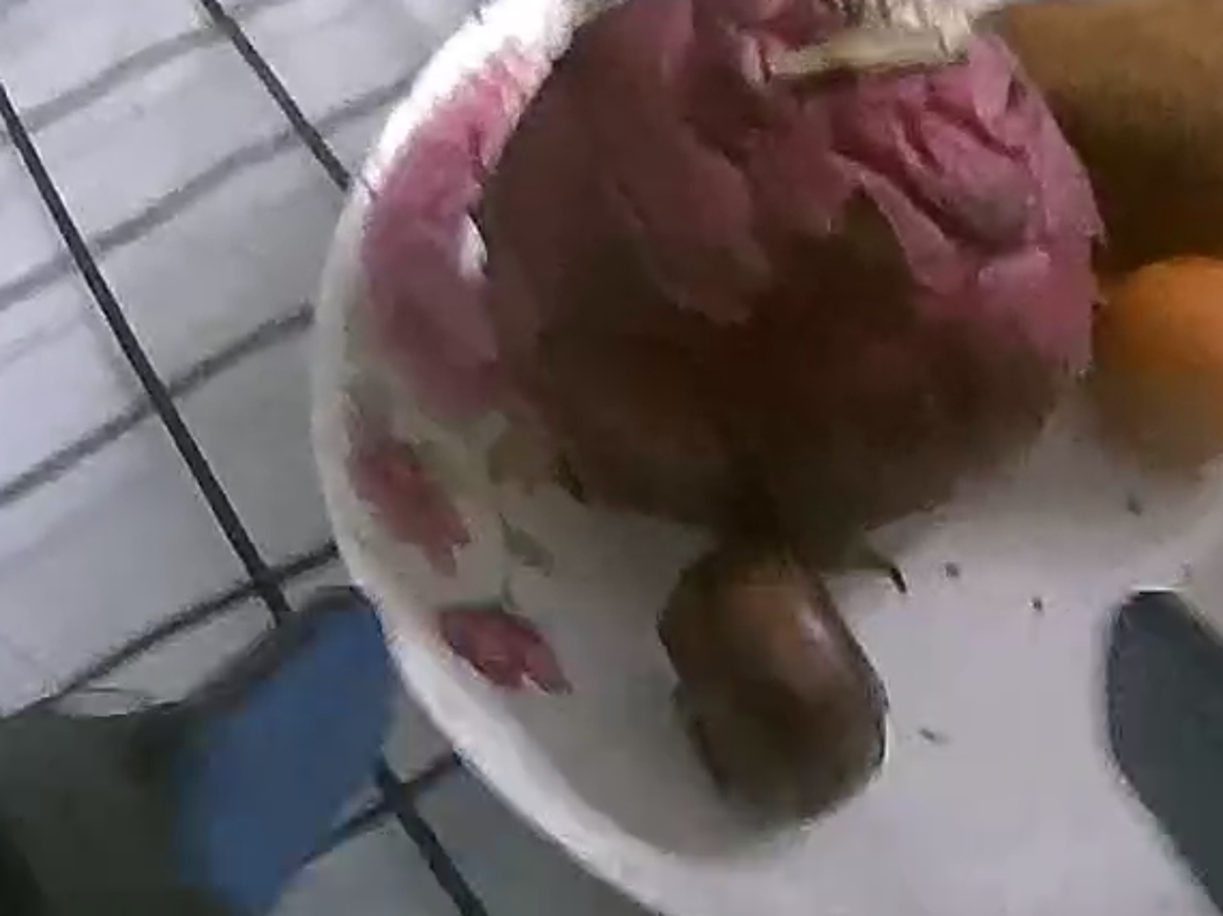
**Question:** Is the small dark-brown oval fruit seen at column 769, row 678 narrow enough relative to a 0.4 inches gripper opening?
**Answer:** no

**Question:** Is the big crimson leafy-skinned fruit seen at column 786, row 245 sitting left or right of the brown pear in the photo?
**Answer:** left

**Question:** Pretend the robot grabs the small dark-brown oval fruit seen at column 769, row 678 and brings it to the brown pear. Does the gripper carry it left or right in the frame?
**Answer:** right

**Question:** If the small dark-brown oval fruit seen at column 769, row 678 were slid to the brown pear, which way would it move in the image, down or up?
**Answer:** up

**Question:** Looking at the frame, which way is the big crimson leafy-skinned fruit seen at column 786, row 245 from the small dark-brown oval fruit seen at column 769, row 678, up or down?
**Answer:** up

